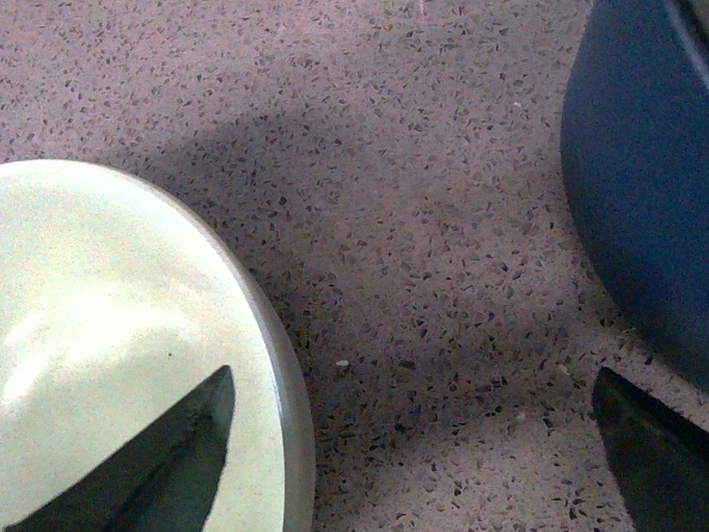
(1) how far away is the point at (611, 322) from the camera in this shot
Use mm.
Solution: 117
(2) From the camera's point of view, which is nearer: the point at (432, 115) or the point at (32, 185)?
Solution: point at (32, 185)
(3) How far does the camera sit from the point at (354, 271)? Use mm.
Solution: 135
